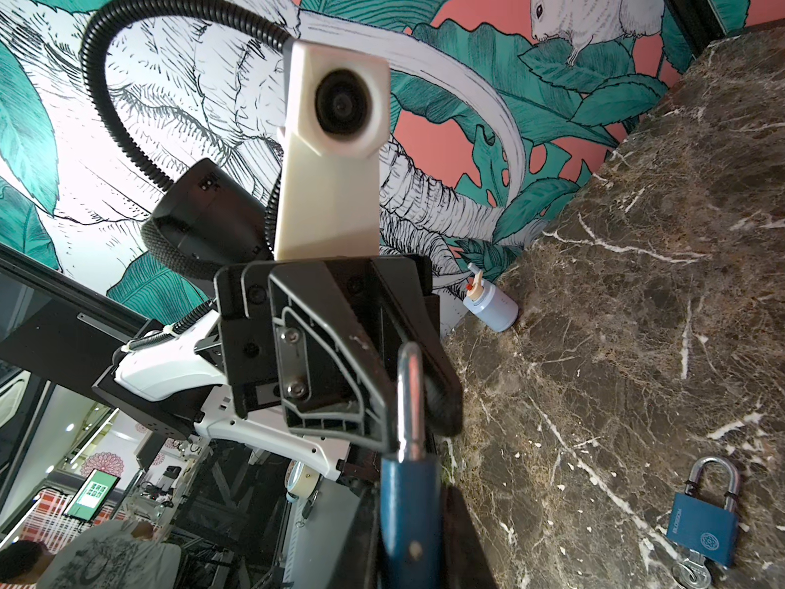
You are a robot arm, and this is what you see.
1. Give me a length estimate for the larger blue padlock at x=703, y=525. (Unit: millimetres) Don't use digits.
seventy millimetres
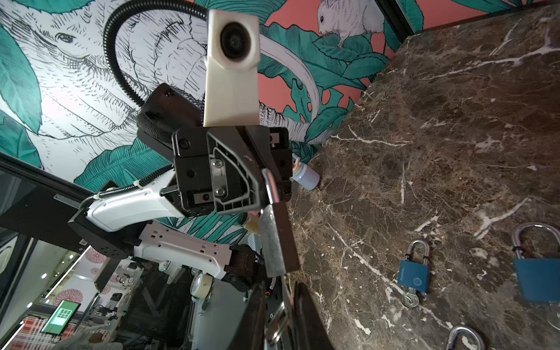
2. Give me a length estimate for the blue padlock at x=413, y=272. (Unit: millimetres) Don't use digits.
seventy-one millimetres
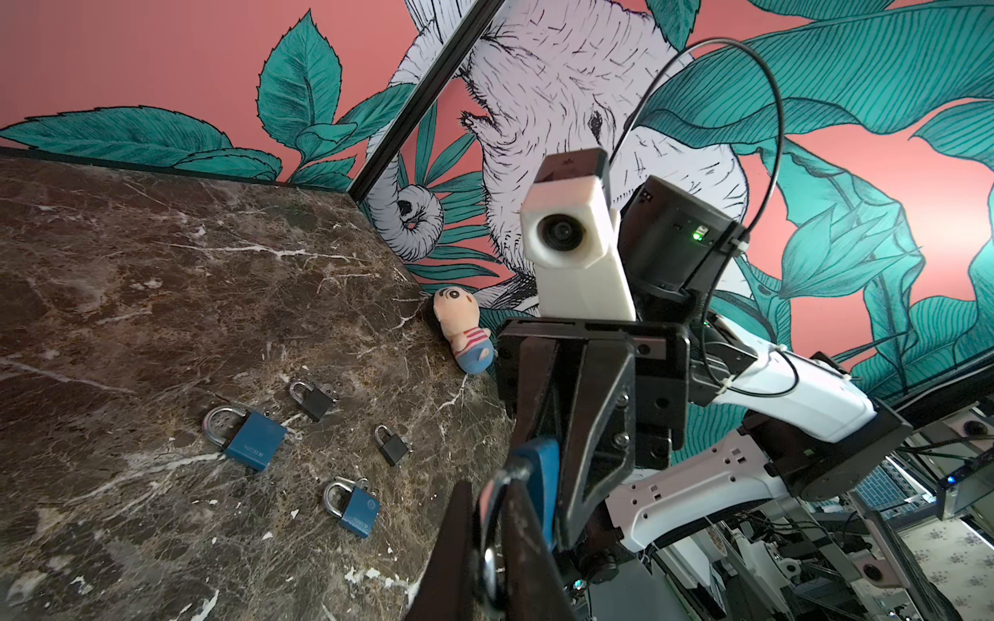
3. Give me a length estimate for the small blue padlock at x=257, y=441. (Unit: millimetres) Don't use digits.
seventy-three millimetres
